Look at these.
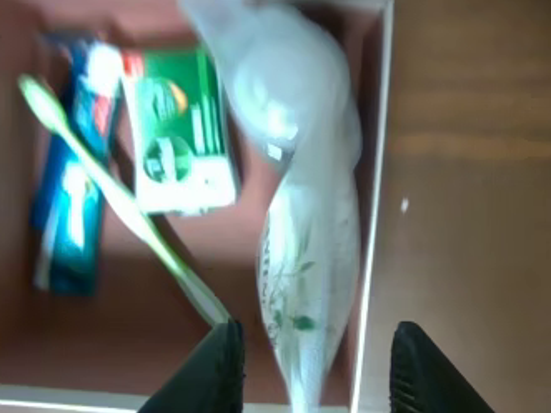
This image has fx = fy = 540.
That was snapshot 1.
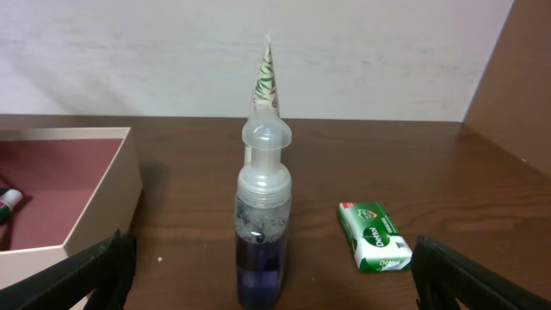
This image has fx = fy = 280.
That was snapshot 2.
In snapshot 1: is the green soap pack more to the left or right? Left.
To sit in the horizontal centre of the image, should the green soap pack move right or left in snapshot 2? Left.
